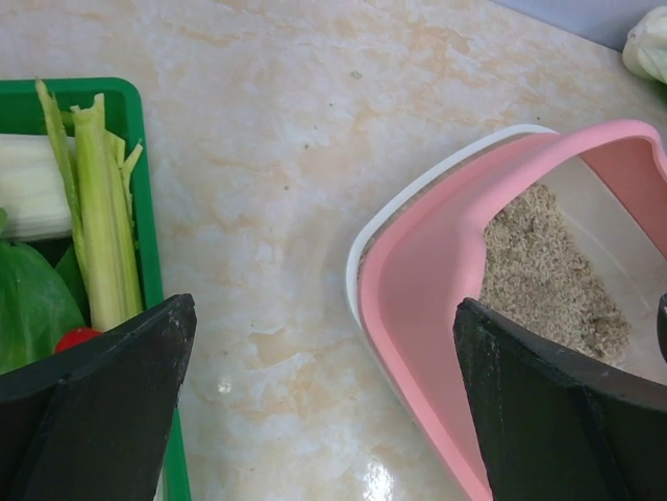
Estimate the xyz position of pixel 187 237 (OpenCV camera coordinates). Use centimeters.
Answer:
(-12.3, -1.1, 37.4)

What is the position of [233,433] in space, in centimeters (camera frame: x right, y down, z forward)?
(-7.7, 14.1, 34.4)

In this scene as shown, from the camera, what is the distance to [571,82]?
55.2cm

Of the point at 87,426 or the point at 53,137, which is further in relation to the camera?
the point at 53,137

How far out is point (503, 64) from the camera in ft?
1.737

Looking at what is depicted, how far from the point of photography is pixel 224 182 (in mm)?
397

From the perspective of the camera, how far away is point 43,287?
26.0 centimetres

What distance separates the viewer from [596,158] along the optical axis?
389 mm

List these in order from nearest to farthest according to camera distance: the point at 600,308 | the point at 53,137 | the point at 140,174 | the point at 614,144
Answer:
the point at 53,137
the point at 140,174
the point at 614,144
the point at 600,308

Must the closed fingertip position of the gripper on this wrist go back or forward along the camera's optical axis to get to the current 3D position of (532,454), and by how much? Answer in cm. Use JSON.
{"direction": "back", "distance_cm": 5.5}

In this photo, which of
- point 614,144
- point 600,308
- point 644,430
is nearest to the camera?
point 644,430

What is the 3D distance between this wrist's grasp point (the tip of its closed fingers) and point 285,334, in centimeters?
23.4

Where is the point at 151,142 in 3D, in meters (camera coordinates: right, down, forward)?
(-0.159, -0.094, 0.388)

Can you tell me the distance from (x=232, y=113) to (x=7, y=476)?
0.392 m

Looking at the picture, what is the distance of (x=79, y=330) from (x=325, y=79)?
0.326 metres

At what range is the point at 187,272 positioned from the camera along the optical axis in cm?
36.7

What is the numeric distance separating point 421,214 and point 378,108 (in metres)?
0.178

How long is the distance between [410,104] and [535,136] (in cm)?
14.0

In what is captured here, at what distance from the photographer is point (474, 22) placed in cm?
53.5

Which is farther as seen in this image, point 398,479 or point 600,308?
point 600,308

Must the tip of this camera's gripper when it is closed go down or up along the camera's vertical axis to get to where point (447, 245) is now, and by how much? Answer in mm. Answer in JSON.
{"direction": "up", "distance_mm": 22}

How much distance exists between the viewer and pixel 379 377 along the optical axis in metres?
0.387

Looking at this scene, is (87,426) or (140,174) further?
(140,174)

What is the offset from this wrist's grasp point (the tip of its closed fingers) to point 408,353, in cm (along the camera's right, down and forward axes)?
(5.4, 4.9, 15.2)

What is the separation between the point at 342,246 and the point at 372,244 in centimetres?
8.9

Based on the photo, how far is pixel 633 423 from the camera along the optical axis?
65 millimetres

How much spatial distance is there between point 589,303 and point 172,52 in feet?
1.547
